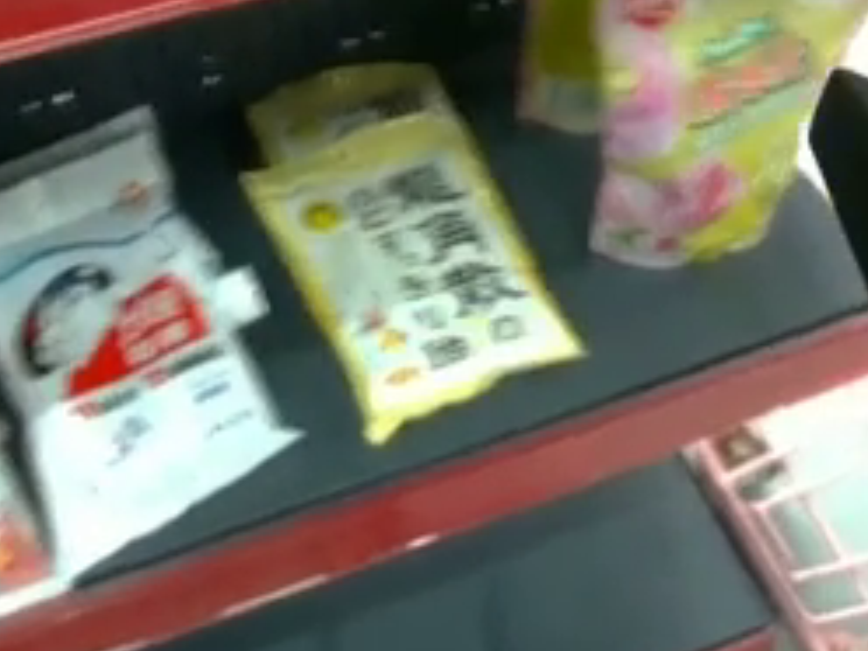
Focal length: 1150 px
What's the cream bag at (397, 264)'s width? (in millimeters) Approximately 137 millimeters.
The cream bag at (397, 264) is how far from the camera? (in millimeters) Approximately 667 millimeters.
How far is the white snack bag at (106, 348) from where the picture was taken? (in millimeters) Approximately 621 millimeters.
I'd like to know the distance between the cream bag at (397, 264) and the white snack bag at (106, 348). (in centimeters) Approximately 17.2 centimeters.
